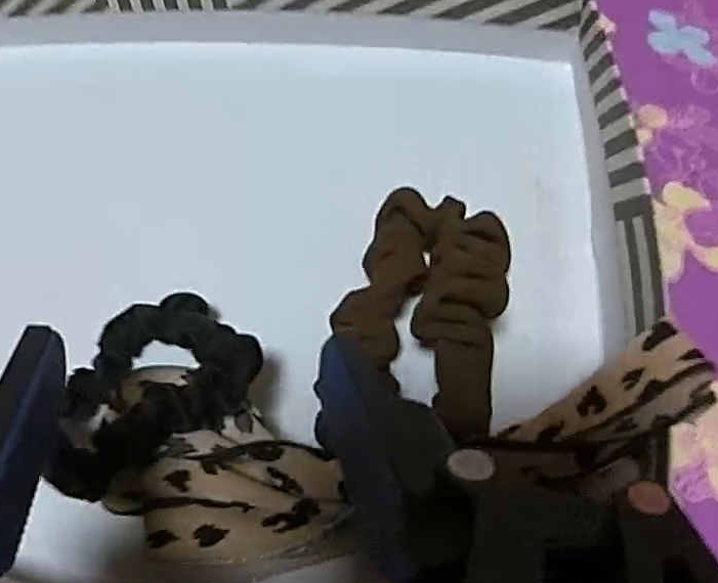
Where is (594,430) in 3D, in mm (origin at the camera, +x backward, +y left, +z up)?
(-125, -51, -30)

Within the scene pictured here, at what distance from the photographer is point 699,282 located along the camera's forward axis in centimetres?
18.2

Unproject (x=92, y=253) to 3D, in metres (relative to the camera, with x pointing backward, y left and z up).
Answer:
(-0.189, 0.085, 0.011)

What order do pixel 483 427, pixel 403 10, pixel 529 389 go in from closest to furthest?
pixel 483 427 < pixel 529 389 < pixel 403 10

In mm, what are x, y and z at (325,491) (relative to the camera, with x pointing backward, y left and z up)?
(-132, 5, -43)

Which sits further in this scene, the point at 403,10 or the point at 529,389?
the point at 403,10

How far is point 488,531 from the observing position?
2.99 inches

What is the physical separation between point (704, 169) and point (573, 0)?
7.8 cm

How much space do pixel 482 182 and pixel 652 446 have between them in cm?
10.6

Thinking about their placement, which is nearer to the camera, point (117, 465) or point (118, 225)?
point (117, 465)

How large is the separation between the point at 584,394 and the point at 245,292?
0.101 meters

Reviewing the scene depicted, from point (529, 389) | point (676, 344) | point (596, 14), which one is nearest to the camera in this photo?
point (676, 344)

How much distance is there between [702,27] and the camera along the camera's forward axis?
0.813 feet

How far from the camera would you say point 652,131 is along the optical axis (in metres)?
0.215

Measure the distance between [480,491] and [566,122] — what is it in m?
0.167

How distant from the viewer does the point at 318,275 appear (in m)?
0.186

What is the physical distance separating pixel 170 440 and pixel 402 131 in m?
0.132

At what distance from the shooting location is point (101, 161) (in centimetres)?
20.9

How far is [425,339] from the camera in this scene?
0.500 ft

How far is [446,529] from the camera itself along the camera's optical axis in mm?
80

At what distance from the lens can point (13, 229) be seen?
194 millimetres

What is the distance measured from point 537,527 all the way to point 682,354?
0.202 ft

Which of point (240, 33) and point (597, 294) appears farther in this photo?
point (240, 33)
